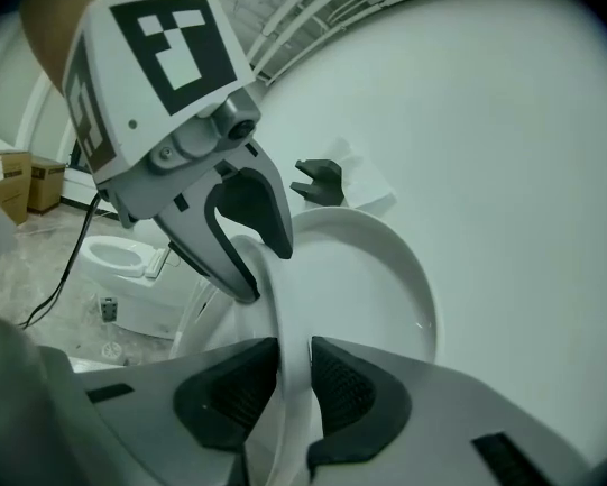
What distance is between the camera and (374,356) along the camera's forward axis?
0.071 metres

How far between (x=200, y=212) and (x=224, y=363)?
8.3cm

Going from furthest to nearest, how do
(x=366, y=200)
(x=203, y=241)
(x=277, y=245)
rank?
1. (x=366, y=200)
2. (x=277, y=245)
3. (x=203, y=241)

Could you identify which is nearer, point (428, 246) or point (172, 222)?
point (172, 222)

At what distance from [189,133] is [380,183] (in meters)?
0.399

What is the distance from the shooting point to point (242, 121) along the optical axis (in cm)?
8.3

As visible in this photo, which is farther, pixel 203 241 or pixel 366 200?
pixel 366 200

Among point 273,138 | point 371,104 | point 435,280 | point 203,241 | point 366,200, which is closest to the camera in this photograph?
point 203,241

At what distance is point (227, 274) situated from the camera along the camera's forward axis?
104 millimetres

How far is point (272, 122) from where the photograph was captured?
1154mm

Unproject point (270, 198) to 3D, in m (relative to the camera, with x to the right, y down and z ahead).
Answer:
(-0.028, -0.040, 0.145)

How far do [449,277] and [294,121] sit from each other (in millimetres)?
1012

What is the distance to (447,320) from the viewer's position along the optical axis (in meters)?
0.212

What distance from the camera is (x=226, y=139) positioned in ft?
0.293

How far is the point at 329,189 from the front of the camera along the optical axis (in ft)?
1.495

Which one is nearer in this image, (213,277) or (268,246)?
(213,277)

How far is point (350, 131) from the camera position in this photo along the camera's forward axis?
1.654 feet

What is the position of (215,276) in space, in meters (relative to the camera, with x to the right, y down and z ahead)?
(-0.056, 0.021, 0.099)

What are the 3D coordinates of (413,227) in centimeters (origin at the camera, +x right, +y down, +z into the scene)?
(21.5, -3.3, 30.2)

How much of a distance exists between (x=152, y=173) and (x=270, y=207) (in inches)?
3.75

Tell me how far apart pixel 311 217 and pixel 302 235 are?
0.031 meters

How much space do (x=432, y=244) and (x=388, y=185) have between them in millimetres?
167

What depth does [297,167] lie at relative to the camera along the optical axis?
519mm
